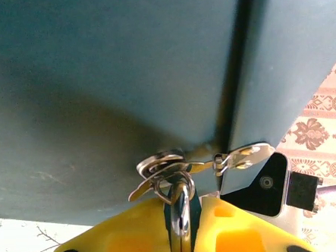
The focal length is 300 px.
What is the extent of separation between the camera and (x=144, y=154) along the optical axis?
0.08 metres

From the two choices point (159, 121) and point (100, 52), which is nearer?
point (100, 52)

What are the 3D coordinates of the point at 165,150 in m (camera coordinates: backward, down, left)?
(-0.076, 0.006, 0.001)

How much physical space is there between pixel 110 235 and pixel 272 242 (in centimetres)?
3.8

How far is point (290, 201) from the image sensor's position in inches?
7.47

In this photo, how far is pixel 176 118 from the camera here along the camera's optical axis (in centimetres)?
6.2

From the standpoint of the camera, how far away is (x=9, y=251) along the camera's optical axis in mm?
160

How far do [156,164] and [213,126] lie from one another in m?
0.02

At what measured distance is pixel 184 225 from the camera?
72 mm

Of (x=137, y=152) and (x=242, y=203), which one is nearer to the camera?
(x=137, y=152)

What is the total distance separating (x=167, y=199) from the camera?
77mm

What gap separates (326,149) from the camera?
62.2 cm

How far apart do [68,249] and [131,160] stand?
0.03m

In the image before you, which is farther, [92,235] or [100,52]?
[92,235]

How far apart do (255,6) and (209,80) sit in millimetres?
16

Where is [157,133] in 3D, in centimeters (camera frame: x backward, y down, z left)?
(-6.7, 0.2, 0.2)

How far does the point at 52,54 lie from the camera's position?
0.04 metres
